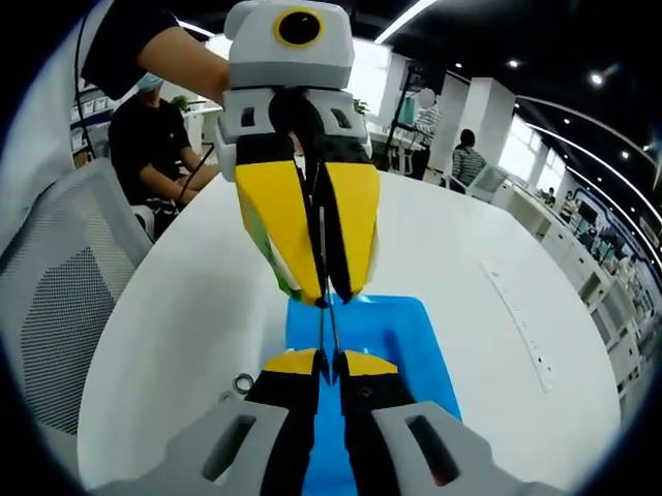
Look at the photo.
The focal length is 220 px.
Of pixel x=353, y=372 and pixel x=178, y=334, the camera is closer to pixel x=353, y=372.
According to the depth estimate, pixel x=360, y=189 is 7.1 centimetres from the camera.
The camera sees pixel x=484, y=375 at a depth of 18.1 centimetres.
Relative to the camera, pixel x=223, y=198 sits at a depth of 36.9 centimetres.
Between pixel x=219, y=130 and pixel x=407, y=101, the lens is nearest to pixel x=219, y=130.
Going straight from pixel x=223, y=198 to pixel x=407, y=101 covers 179.5 centimetres.
